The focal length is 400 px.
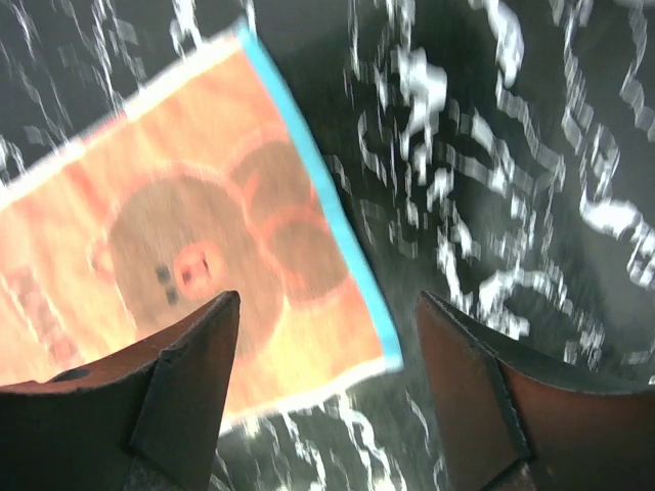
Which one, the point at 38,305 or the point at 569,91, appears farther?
the point at 38,305

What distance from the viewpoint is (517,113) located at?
0.239m

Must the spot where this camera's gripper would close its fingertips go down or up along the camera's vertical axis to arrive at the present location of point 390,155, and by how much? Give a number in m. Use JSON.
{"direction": "up", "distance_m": 0.080}

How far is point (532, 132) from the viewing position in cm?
24.0

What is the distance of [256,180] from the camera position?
0.283m

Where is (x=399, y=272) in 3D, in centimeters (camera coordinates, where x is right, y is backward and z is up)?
(4.7, -27.6, -1.6)

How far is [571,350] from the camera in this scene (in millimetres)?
263

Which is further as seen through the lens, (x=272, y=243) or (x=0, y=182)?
(x=0, y=182)

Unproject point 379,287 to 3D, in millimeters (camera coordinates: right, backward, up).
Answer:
(33, -282, -27)

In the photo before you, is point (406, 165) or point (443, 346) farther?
point (406, 165)

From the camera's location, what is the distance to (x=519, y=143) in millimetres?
243

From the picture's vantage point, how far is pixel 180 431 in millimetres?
91

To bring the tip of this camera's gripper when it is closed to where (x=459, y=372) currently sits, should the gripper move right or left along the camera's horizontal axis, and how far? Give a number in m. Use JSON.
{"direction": "right", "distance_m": 0.034}

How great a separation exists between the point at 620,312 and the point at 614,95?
13.2cm

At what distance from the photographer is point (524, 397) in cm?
6.7

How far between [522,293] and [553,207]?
58 millimetres

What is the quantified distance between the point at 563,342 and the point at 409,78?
19.8 centimetres

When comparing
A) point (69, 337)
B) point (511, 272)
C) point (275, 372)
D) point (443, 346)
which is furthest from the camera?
point (69, 337)

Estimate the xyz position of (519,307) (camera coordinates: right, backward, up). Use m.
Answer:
(0.124, -0.264, -0.038)

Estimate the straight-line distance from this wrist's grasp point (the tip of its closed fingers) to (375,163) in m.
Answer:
0.141

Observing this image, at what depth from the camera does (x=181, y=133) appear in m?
0.287

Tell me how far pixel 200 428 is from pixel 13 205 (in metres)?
0.336

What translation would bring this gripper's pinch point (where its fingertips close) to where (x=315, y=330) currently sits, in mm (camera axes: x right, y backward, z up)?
(-10, -149, -41)

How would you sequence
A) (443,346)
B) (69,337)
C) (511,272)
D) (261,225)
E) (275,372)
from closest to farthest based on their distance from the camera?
(443,346) < (511,272) < (261,225) < (275,372) < (69,337)

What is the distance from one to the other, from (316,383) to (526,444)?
256mm

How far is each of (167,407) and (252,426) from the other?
0.273 m

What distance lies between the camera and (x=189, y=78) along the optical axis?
0.278 meters
